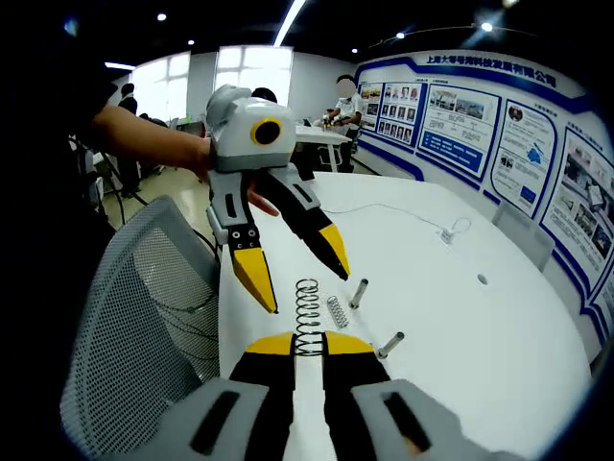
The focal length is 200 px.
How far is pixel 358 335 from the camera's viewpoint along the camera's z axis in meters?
0.260

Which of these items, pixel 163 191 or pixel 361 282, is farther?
pixel 163 191

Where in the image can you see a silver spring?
(307, 311)

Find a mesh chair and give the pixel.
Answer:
(145, 307)

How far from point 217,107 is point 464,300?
510mm

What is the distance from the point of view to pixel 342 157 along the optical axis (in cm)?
251.8

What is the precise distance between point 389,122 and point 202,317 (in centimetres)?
380.8

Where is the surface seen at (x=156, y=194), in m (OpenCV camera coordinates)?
(-2.175, -0.613, 2.210)

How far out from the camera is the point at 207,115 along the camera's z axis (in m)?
0.134

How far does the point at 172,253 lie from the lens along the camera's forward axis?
257 millimetres

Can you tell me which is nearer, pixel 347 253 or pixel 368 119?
pixel 347 253

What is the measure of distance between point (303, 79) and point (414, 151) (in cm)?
300.1

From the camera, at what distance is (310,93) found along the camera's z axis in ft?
12.338

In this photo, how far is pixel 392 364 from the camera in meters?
0.222

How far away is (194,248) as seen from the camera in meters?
0.303

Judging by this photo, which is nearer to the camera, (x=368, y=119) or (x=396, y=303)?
(x=396, y=303)

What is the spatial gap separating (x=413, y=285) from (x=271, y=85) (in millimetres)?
4747

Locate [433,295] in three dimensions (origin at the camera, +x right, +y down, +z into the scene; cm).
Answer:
(24.0, 11.3, 33.3)

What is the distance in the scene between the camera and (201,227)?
1.718 metres
